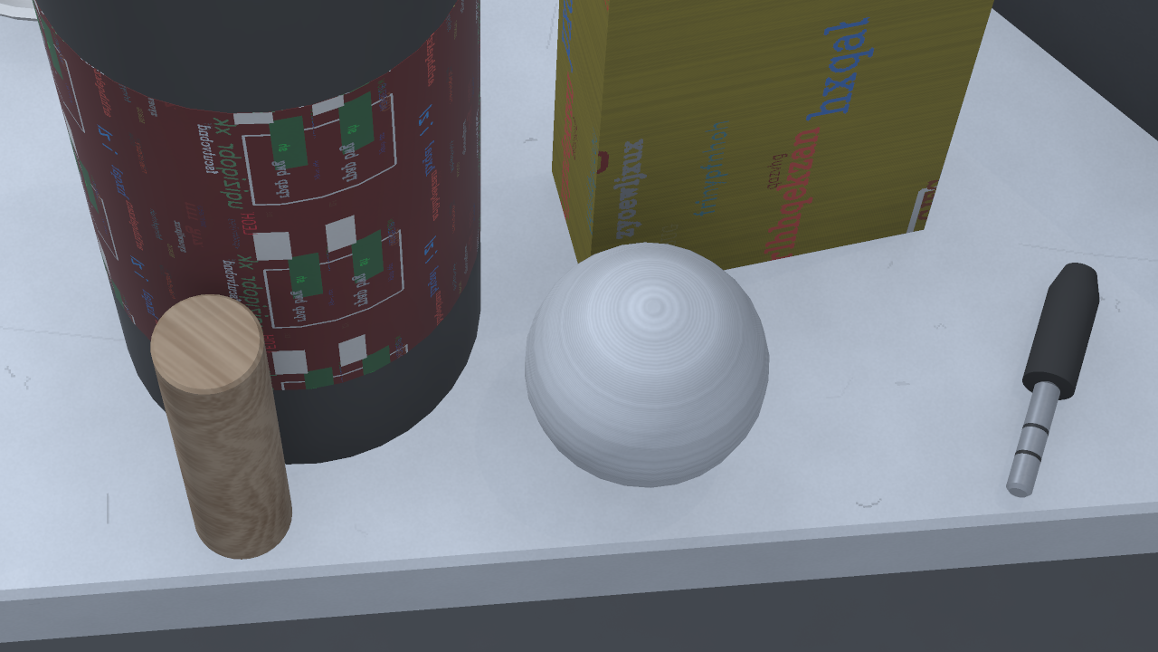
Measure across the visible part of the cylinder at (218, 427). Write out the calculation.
Physical size ≈ 2.2 cm
Opposite edges: (173, 439), (276, 413)
Apparent size = sqrt((276 - 173)^2 + (439 - 413)^2) = 106 px
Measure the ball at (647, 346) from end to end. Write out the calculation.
Physical size ≈ 5.5 cm
Opposite edges: (637, 486), (656, 243)
Apparent size = sqrt((656 - 637)^2 + (486 - 243)^2) = 244 px
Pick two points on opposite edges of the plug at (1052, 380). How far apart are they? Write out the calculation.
Physical size ≈ 1.2 cm
Opposite edges: (1024, 373), (1075, 387)
Apparent size = sqrt((1075 - 1024)^2 + (387 - 373)^2) = 53 px
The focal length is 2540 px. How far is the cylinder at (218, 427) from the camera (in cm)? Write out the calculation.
Distance = focal length * physical size / apparent size = 2540 * 2.2 / 106 = 52.7 cm
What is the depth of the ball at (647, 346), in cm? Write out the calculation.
Distance = focal length * physical size / apparent size = 2540 * 5.5 / 244 = 57.3 cm
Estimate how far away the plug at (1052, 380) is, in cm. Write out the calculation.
Distance = focal length * physical size / apparent size = 2540 * 1.2 / 53 = 57.5 cm
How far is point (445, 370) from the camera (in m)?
0.603
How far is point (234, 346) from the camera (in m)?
0.520
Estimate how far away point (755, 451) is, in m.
0.610
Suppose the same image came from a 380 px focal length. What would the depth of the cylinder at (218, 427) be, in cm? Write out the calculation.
Distance = focal length * physical size / apparent size = 380 * 2.2 / 106 = 7.9 cm
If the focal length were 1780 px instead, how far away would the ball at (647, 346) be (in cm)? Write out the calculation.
Distance = focal length * physical size / apparent size = 1780 * 5.5 / 244 = 40.1 cm
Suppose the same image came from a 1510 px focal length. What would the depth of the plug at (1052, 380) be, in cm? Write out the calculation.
Distance = focal length * physical size / apparent size = 1510 * 1.2 / 53 = 34.2 cm
